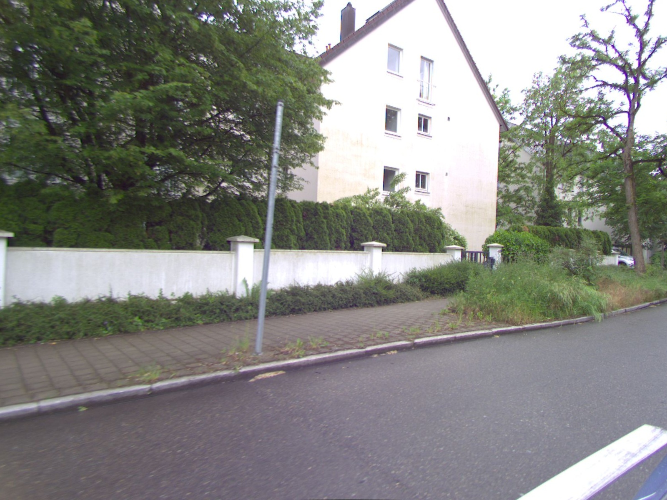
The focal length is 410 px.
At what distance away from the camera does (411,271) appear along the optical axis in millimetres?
11796

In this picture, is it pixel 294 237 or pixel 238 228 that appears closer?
pixel 238 228

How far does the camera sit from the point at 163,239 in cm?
806

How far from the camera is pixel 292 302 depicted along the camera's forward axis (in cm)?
843

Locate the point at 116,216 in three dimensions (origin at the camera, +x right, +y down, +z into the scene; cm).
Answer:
(-385, -57, 751)

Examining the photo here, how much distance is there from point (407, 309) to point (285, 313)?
2594 millimetres

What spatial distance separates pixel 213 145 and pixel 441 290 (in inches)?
275

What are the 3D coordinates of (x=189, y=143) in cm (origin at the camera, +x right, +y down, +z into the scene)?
(-323, -230, 947)

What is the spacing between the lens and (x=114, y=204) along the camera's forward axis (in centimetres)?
729

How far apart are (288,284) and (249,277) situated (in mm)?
1029

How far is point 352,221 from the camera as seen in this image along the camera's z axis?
11460mm

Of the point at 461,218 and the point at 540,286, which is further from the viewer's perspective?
the point at 461,218

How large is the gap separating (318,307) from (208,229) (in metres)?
2.77

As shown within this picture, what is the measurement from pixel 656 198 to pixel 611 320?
1140 centimetres

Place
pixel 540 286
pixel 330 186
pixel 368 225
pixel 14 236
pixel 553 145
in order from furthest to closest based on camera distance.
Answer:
pixel 553 145, pixel 330 186, pixel 368 225, pixel 540 286, pixel 14 236

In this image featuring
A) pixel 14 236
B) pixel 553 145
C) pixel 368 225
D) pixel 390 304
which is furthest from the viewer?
pixel 553 145

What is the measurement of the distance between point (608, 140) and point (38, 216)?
61.3 feet

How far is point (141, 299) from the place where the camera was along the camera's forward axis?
7297 mm

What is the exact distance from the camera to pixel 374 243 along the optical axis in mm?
10973

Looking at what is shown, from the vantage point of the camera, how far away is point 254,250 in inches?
347

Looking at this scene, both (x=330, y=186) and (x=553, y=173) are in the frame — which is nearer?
(x=330, y=186)

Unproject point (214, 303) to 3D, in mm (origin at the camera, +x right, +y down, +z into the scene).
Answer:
(-2153, 938, 7603)

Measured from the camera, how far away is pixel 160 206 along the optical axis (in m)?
7.99
